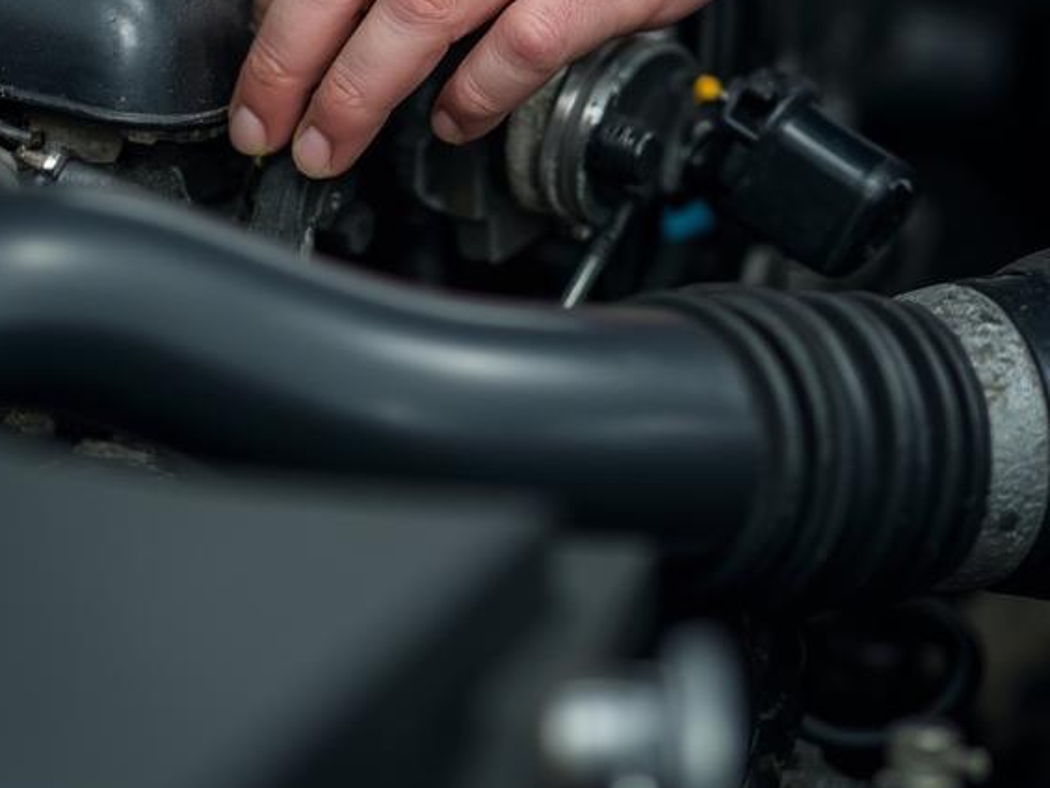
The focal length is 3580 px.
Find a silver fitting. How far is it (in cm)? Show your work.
Position in the image: (1004, 430)
Opposite edges: (982, 292), (1015, 567)
Size in the image = sqrt((1015 - 982)**2 + (567 - 292)**2) = 277 px
Actual size ~ 8.8 cm
Distance from the camera = focal length * actual size / size in the image = 3580 * 8.8 / 277 = 113.7 cm
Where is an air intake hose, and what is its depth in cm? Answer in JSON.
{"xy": [437, 385], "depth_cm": 105.1}
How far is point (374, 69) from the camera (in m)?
1.242
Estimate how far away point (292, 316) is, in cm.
105.0
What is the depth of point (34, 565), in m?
0.885
